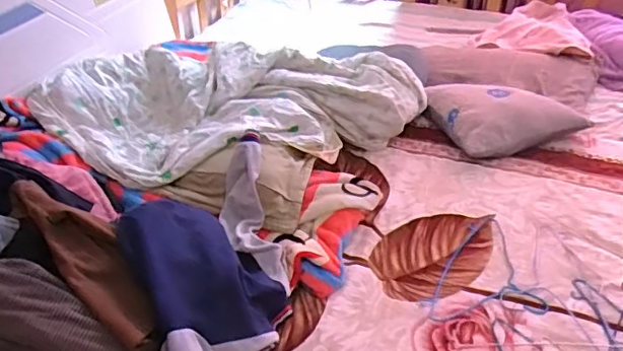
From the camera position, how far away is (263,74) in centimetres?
171.0

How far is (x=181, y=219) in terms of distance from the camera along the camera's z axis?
3.967 ft

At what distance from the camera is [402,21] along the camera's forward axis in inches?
104.67

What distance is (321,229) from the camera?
140.4 centimetres

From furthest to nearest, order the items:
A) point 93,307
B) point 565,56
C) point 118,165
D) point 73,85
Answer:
point 565,56, point 73,85, point 118,165, point 93,307

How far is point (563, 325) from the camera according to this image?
121.4 cm

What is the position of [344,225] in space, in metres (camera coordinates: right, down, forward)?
(0.082, 0.125, 1.411)

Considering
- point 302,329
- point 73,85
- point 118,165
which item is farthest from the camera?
point 73,85

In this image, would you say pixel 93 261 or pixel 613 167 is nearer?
pixel 93 261

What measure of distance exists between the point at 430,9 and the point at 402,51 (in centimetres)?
67.4

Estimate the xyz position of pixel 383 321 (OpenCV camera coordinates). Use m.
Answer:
(0.154, 0.314, 1.218)

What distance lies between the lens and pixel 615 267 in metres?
1.326

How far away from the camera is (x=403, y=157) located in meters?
1.704

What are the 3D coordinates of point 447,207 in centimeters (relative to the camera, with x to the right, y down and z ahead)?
(36.7, 8.6, 151.7)

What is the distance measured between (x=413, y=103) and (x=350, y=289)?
27.27 inches

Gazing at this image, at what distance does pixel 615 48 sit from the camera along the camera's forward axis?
220.6 cm

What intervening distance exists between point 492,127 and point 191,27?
53.45 inches

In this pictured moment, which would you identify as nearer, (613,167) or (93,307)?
(93,307)

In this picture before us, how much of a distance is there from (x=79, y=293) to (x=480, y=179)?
109.6 centimetres

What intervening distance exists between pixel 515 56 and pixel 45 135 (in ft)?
5.377

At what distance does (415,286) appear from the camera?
1295 millimetres

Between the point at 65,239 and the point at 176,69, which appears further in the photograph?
the point at 176,69

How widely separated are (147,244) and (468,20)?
201.5cm
